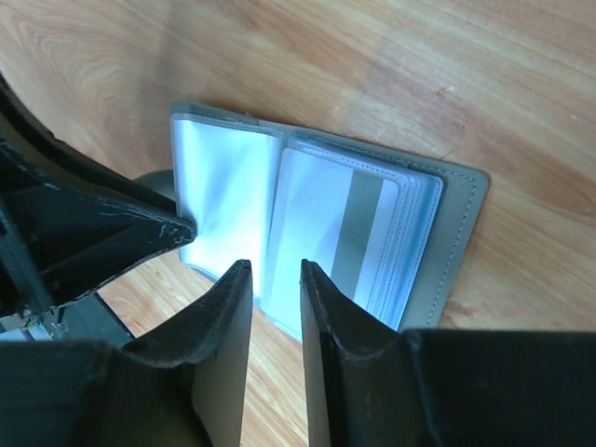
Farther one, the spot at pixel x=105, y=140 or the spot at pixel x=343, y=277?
The spot at pixel x=105, y=140, I'd say.
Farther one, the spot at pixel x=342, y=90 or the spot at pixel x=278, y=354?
The spot at pixel x=278, y=354, I'd say.
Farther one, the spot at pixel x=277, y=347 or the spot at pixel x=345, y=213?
The spot at pixel x=277, y=347, I'd say.
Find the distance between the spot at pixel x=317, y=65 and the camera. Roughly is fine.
That's 172 mm.
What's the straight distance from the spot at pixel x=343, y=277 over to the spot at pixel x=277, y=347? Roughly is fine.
roughly 81 mm
